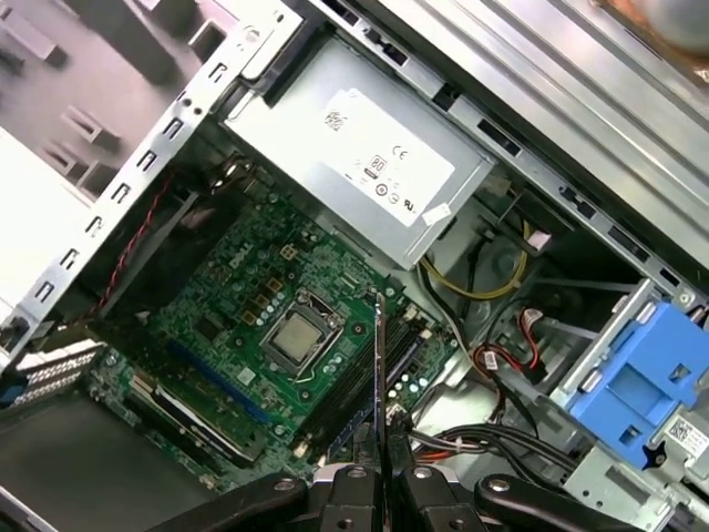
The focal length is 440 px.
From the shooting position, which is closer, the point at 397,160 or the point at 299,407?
the point at 397,160

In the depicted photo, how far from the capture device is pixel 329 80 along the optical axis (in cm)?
24.4

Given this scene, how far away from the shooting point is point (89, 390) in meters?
0.386

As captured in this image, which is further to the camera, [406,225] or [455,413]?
[455,413]

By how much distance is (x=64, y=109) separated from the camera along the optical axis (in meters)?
0.390

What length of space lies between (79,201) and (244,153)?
19.5cm

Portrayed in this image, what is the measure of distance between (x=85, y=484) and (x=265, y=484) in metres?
0.283

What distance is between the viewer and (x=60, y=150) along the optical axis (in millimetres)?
371

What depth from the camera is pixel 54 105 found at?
1.278ft

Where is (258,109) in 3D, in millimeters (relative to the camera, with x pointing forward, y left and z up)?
(244, 54, 90)

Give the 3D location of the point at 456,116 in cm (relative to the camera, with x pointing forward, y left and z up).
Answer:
(23.5, -5.5, 8.3)

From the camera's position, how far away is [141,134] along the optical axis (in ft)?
1.288

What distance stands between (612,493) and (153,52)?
460 millimetres

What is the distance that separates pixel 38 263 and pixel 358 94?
341mm

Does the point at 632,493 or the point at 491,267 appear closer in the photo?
the point at 632,493

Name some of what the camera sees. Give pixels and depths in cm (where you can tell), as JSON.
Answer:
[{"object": "processor", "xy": [294, 337], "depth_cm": 38.2}, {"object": "ram", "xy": [379, 366]}]

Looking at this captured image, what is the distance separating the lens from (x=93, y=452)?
33.6cm

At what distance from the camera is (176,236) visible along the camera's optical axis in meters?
0.275
